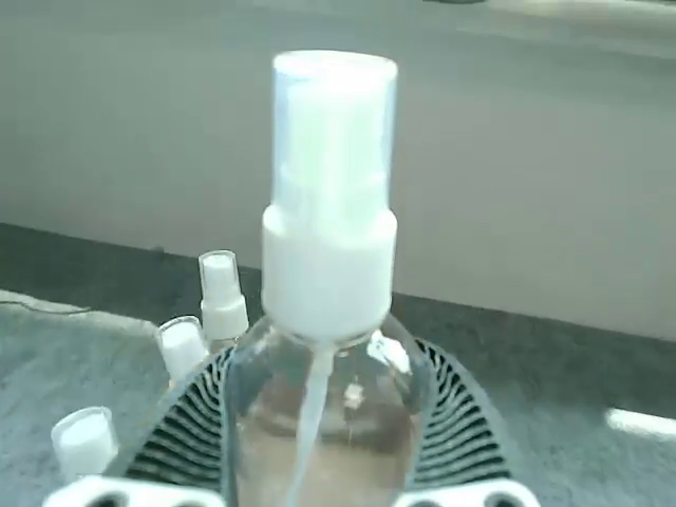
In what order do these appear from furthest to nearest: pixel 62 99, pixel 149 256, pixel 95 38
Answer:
pixel 149 256
pixel 62 99
pixel 95 38

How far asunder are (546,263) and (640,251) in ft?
0.233

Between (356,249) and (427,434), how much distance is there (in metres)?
0.038

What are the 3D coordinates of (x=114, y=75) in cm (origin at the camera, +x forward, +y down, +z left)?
(38.9, -14.5, 19.1)

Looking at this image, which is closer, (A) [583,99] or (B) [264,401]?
(B) [264,401]

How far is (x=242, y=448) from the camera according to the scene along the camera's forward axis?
0.097 m

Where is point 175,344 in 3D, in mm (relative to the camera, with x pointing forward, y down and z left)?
(192, 36, 70)

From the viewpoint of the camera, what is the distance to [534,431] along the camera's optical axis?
1.103 feet

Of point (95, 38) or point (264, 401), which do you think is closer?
point (264, 401)

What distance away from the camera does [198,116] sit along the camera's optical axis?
1.294 feet

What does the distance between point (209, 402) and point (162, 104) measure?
35.9cm

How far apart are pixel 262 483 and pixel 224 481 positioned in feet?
0.052

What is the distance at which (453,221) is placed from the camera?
403 millimetres

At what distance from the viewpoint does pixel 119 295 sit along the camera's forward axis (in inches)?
16.29

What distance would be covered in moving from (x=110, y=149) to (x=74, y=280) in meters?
0.121

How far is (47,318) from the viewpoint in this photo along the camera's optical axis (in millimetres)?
384

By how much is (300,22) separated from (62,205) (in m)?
0.303

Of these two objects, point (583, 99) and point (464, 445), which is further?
point (583, 99)

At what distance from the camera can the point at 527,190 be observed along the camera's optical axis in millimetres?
376

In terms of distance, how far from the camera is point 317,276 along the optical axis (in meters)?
0.088

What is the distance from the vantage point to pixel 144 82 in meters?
0.388

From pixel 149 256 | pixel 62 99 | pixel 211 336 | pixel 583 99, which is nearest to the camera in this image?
pixel 211 336

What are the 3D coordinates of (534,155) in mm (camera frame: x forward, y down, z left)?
(360, -74, -139)
